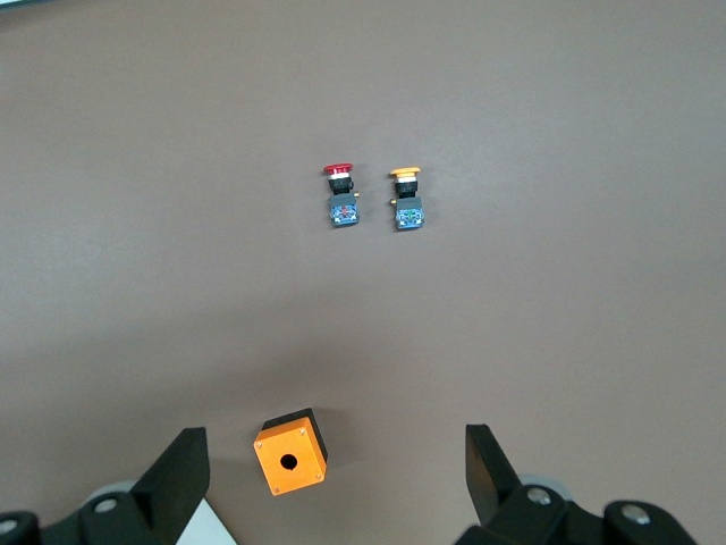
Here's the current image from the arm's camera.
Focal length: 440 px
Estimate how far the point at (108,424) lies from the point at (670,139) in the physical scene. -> 86.8 centimetres.
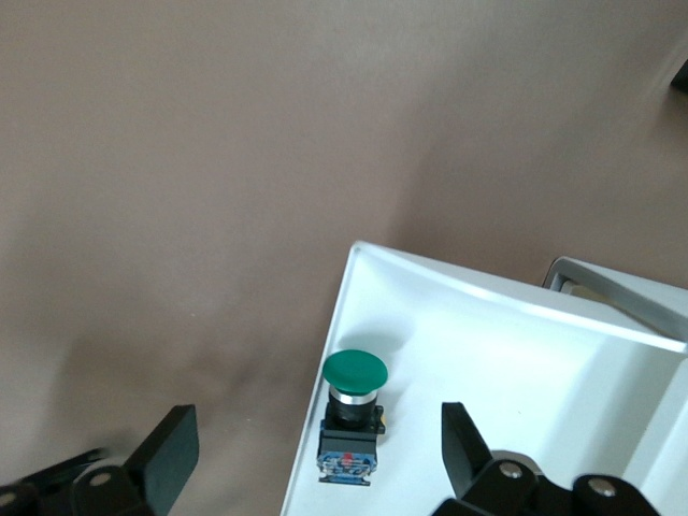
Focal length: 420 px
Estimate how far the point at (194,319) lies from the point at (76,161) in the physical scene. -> 15.2 centimetres.
